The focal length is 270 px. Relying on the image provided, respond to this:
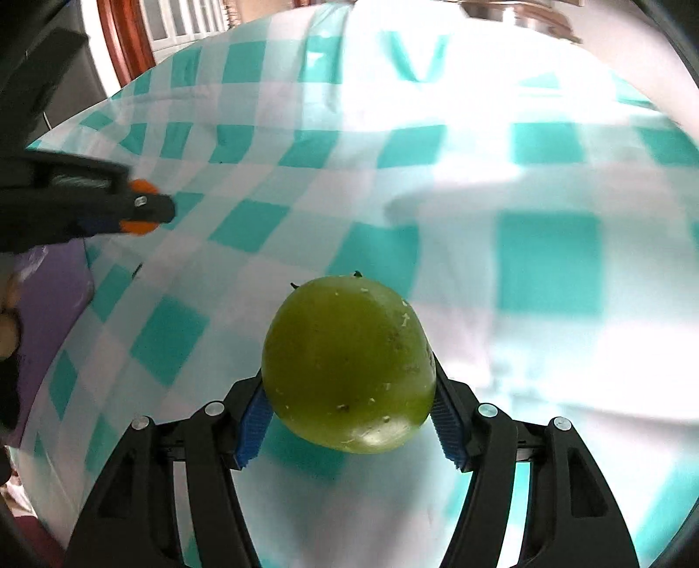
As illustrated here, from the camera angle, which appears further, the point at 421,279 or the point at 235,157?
the point at 235,157

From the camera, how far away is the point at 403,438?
0.274 feet

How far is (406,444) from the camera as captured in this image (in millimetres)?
119

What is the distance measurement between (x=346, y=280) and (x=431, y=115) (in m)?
0.216

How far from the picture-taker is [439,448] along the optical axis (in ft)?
0.377

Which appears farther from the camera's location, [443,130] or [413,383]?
[443,130]

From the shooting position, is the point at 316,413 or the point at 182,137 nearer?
the point at 316,413

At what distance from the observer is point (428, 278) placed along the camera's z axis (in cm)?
16.3

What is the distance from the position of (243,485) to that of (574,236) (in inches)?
8.32

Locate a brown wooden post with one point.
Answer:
[122, 39]

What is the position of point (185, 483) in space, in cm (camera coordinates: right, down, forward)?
(-9.9, 11.5, 10.6)

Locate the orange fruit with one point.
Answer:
(142, 187)

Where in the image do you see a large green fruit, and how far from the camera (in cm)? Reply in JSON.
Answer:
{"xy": [347, 367], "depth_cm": 7.8}

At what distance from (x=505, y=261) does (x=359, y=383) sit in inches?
3.85

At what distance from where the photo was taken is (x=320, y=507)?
0.103 m

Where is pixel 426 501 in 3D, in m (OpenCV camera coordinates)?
(0.038, 0.105, 0.100)

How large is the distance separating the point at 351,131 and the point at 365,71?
7.1 centimetres

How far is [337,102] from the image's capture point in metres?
0.234

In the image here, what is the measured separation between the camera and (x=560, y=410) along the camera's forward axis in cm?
8.9

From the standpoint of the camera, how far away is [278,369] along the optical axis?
8.5cm
